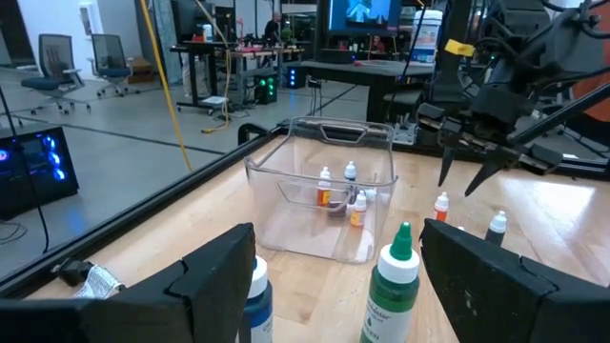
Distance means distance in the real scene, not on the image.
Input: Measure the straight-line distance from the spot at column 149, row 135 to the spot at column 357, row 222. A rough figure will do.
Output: 314cm
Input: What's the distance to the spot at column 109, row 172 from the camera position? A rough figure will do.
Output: 234cm
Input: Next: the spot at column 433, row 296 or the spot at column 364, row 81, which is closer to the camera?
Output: the spot at column 433, row 296
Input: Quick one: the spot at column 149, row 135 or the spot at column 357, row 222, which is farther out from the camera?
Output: the spot at column 149, row 135
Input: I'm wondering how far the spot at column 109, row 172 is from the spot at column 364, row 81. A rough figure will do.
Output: 213cm
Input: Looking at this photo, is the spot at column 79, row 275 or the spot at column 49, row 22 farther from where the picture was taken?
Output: the spot at column 49, row 22
